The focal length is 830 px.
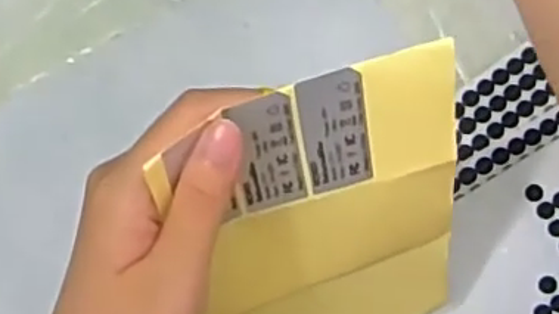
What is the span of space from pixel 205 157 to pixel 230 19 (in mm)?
210

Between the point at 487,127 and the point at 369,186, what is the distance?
16.6 cm

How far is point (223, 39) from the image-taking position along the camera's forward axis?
472 millimetres

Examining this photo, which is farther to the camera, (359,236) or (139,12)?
(139,12)

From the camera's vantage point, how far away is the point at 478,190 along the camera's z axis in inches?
17.98

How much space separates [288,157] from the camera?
0.31 m

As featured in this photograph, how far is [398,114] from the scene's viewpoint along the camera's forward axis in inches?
12.10

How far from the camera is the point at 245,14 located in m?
0.48

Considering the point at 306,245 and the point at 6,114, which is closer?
the point at 306,245

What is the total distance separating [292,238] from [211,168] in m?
0.07

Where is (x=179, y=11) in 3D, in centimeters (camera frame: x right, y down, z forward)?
(-5.6, -8.2, 47.6)

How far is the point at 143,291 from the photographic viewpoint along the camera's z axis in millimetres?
277

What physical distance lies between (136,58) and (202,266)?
0.713 feet

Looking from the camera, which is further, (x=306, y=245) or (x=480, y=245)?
(x=480, y=245)

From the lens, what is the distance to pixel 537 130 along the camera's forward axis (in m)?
0.46

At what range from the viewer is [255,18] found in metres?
0.47

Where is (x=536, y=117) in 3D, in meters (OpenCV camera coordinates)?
(0.145, -0.022, 0.468)

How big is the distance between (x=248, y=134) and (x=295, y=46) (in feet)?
0.63

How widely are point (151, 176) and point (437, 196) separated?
129 millimetres

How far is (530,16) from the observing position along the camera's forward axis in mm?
400

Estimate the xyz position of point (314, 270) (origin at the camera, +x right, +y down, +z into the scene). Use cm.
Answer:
(1.5, 5.0, 35.8)
